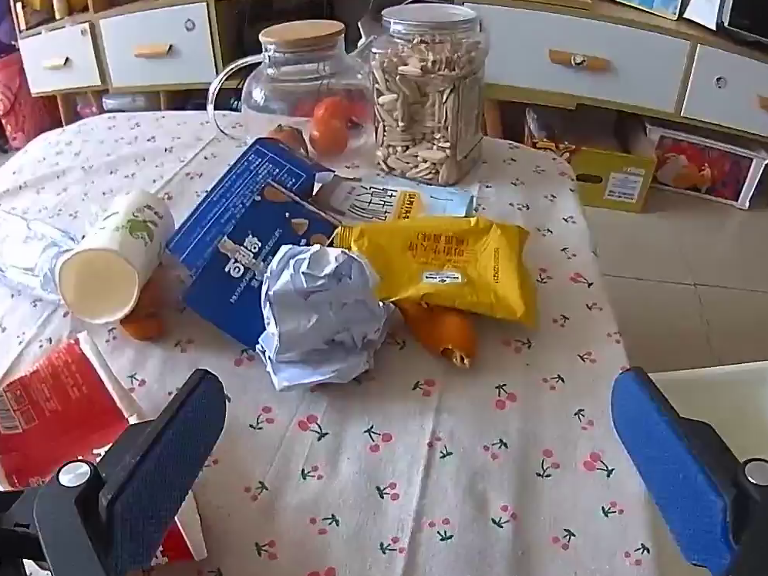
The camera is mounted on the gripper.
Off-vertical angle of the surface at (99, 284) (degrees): 5
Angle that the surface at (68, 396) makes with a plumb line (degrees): 65
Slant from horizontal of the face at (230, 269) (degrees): 37
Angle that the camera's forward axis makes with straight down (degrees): 46
